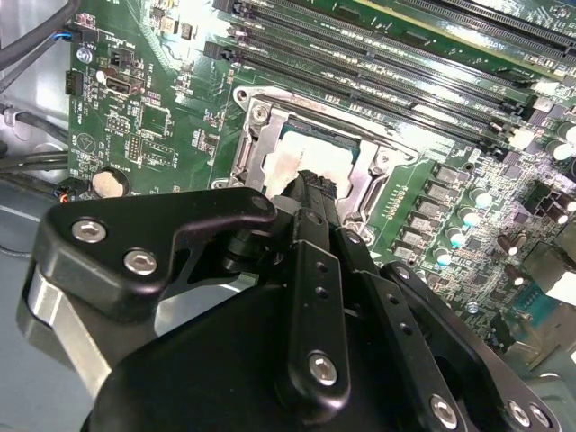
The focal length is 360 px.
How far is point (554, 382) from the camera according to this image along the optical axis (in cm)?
18.8

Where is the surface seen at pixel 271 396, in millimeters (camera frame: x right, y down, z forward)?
(-3, 31, 61)

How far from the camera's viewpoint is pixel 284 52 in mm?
174

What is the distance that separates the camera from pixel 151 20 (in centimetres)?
17.7

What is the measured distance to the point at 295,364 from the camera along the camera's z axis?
61mm

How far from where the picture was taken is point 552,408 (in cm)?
17.7

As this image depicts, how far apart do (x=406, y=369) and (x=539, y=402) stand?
4.0 centimetres

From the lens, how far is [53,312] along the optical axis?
7.0 centimetres

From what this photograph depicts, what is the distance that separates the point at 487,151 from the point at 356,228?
0.255 feet

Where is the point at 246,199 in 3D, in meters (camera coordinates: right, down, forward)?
(-0.012, -0.005, 0.109)

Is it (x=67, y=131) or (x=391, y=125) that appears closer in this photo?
(x=391, y=125)

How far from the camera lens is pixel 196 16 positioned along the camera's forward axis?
0.570ft

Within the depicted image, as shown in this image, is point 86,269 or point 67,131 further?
point 67,131

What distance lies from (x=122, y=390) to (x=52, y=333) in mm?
33

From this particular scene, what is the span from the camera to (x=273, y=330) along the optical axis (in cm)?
7.5

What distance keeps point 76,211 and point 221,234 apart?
40 millimetres

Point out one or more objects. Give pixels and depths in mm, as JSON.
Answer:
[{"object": "cpu cover", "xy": [382, 162], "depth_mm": 189}]

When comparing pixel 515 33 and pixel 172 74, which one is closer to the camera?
pixel 515 33
